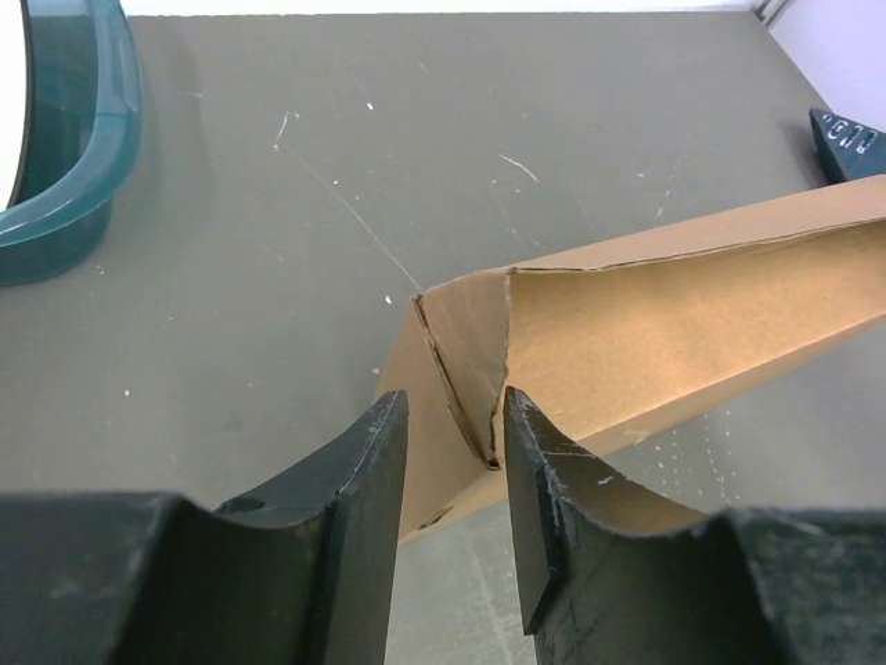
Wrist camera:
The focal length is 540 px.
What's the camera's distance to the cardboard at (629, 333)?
0.184m

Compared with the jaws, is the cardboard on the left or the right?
right

